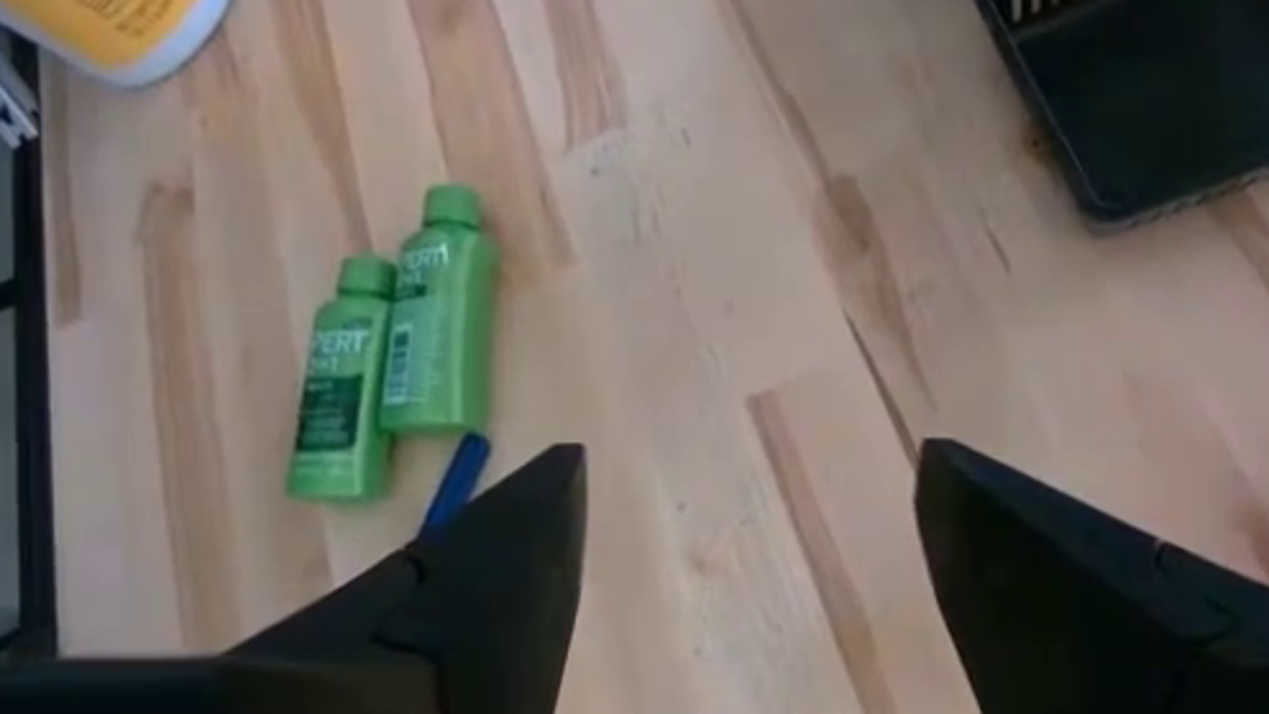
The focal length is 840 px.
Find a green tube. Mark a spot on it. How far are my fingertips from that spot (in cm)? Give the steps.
Where the fingertips would meet: at (771, 490), depth ≈ 10.9 cm
Green tube: at (344, 449), depth ≈ 30.8 cm
Ahead = object depth − fingertip depth = 30.8 − 10.9 = 19.9 cm
Right of the fingertips ≈ -13.8 cm
Down from the fingertips ≈ 1.9 cm
Total distance = √(ahead² + right² + down²) = √(19.9² + (-13.8)² + 1.9²) = 24.3 cm
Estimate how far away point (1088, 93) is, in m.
0.286
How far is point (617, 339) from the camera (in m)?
0.316
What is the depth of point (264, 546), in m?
0.337
